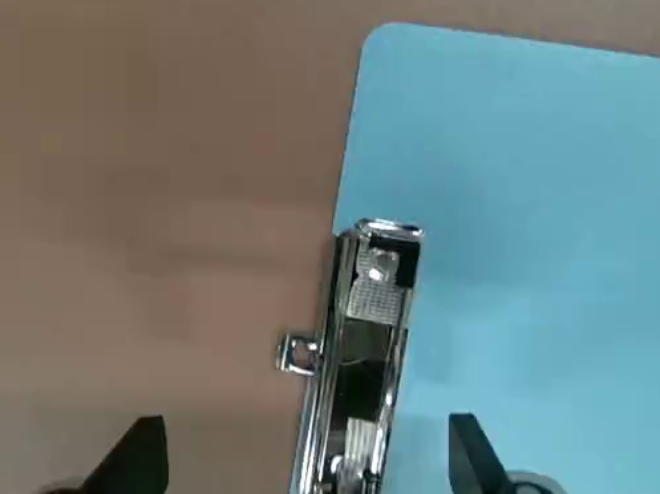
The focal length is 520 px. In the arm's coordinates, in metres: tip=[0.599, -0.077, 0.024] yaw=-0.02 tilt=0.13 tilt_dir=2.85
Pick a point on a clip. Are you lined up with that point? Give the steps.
Clip: pixel (361, 365)
Where the gripper would land: (318, 406)
Gap right in the image ≈ 0.014 m
Gap up in the image ≈ 0.014 m
Image right, in the arm's axes = (cos(yaw), sin(yaw)) = (cos(-0.02), sin(-0.02)) = (1.000, -0.020)
Image up, in the arm's axes = (-sin(yaw), cos(yaw)) = (0.020, 1.000)
Move = gap right * image right + gap up * image up = 0.014 * (1.000, -0.020) + 0.014 * (0.020, 1.000) = (0.014, 0.014) m
New position = tip + move = (0.599, -0.077) + (0.014, 0.014) = (0.613, -0.063) m
Distance to move = sqrt(0.014^2 + 0.014^2) = 0.01980 m
Lined up (within 0.02 m)? 0.01980 < 0.02, so yes
